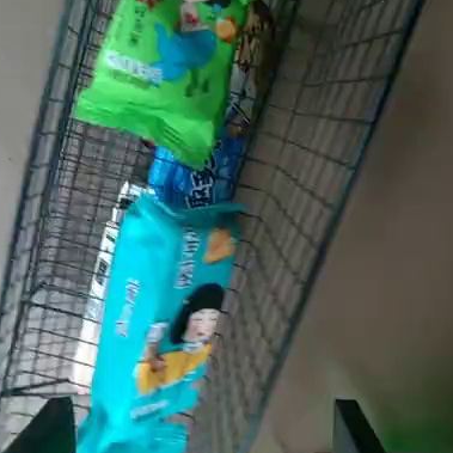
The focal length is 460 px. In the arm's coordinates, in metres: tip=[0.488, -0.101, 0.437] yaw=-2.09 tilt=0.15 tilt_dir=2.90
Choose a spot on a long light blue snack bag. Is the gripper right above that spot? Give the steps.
Long light blue snack bag: at (161, 336)
Spot straight below the gripper: (208, 332)
Gap right in the image ≈ -0.018 m
Gap up in the image ≈ 0.009 m
Image right, in the arm's axes = (cos(yaw), sin(yaw)) = (cos(-2.09), sin(-2.09)) = (-0.496, -0.868)
Image up, in the arm's axes = (-sin(yaw), cos(yaw)) = (0.868, -0.496)
Move = gap right × image right + gap up × image up = -0.018 × (-0.496, -0.868) + 0.009 × (0.868, -0.496) = (0.017, 0.011) m
New position = tip + move = (0.488, -0.101) + (0.017, 0.011) = (0.505, -0.090) m
Distance to move = √(0.017² + 0.011²) = 0.02025 m
Lined up (within 0.02 m)? 0.02025 ≥ 0.02, so no
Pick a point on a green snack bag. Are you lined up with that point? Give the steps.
Green snack bag: at (172, 49)
Spot straight below the gripper: (208, 332)
Gap right in the image ≈ -0.010 m
Gap up in the image ≈ 0.118 m
Image right, in the arm's axes = (cos(yaw), sin(yaw)) = (cos(-2.09), sin(-2.09)) = (-0.496, -0.868)
Image up, in the arm's axes = (-sin(yaw), cos(yaw)) = (0.868, -0.496)
Move = gap right × image right + gap up × image up = -0.010 × (-0.496, -0.868) + 0.118 × (0.868, -0.496) = (0.107, -0.050) m
New position = tip + move = (0.488, -0.101) + (0.107, -0.050) = (0.595, -0.151) m
Distance to move = √(0.107² + (-0.050)²) = 0.118 m
Lined up (within 0.02 m)? 0.118 ≥ 0.02, so no
